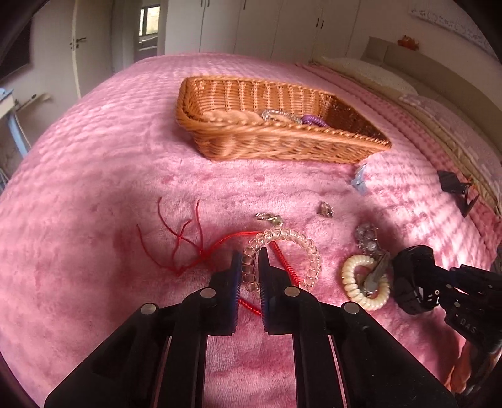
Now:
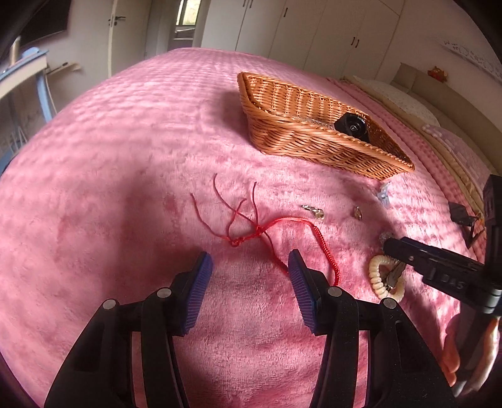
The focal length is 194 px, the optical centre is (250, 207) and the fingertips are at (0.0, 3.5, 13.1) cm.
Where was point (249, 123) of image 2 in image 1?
[190, 134]
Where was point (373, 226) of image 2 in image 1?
[348, 220]
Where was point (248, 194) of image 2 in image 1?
[194, 213]
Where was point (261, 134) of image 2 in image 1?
[204, 143]
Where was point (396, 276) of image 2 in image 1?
[377, 276]
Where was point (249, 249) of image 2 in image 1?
[194, 277]
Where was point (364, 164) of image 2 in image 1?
[331, 151]
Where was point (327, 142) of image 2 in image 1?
[278, 137]
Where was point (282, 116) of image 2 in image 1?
[217, 121]
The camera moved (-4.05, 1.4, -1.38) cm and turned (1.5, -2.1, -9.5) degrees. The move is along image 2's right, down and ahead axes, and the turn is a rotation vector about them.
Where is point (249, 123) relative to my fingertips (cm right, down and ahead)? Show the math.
In image 1: (190, 134)
Lens distortion: too large to triangulate
Depth by eye ~ 20.3 cm
Right of the camera ~ -0.2 cm
Down from the camera ~ -9.5 cm
Offset = (right, down, depth) - fingertips = (-0.2, -9.5, 20.3) - (0.0, 3.5, 13.1) = (-0.2, -13.0, 7.2) cm
Between the fingers? no
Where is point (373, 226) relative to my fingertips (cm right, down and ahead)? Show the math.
In image 1: (348, 220)
Lens distortion: too large to triangulate
Depth by eye ~ 19.4 cm
Right of the camera ~ 14.5 cm
Down from the camera ~ 2.2 cm
Offset = (right, down, depth) - fingertips = (14.5, 2.2, 19.4) - (0.0, 3.5, 13.1) = (14.5, -1.3, 6.3) cm
Between the fingers? no
